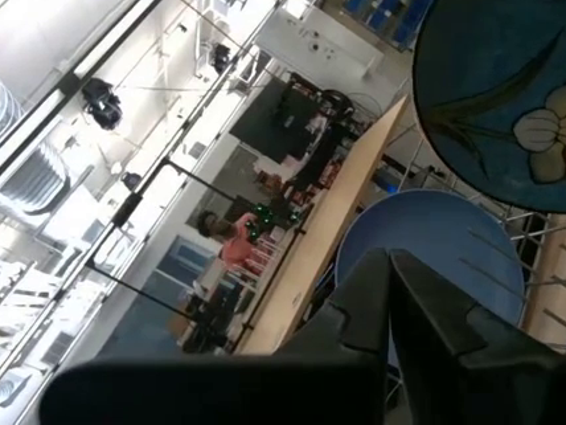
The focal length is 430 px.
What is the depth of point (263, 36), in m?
4.82
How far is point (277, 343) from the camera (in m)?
1.72
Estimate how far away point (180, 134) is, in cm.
408.4
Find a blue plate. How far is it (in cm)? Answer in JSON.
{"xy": [426, 221], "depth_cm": 49.6}
